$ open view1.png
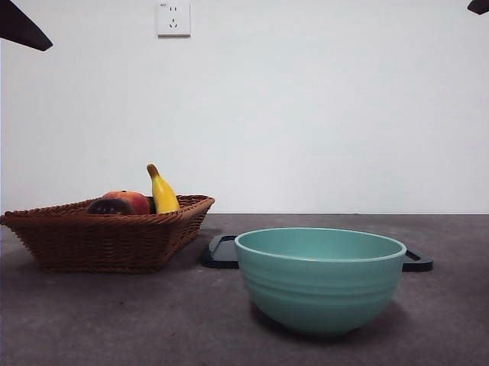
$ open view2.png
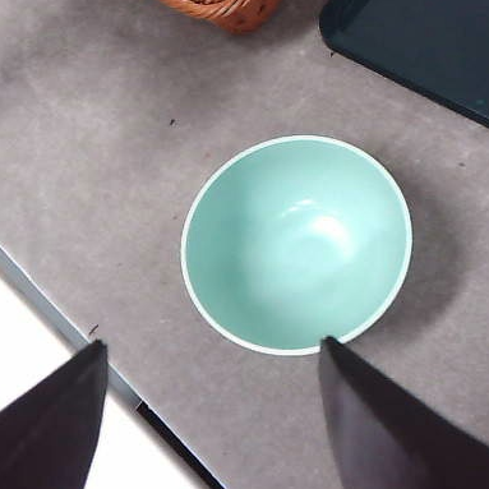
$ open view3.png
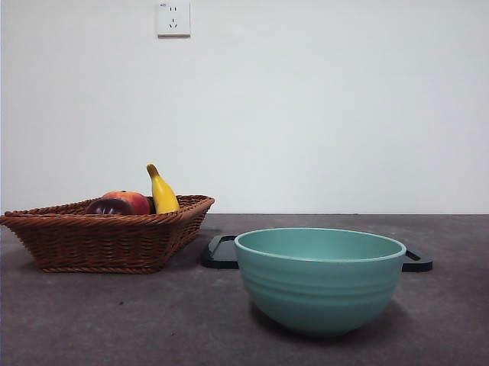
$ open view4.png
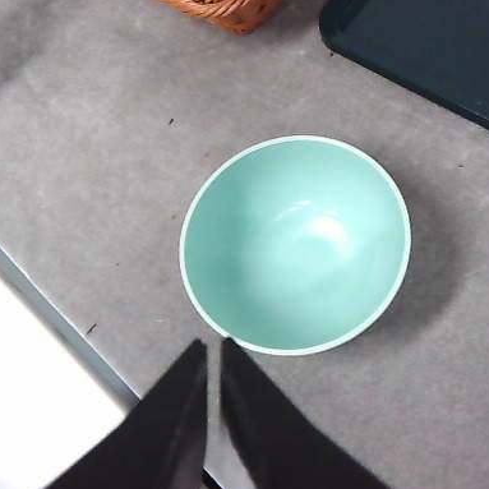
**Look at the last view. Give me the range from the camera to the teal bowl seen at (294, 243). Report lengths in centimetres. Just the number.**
35.3

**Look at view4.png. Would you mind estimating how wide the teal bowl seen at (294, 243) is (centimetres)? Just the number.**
12.5

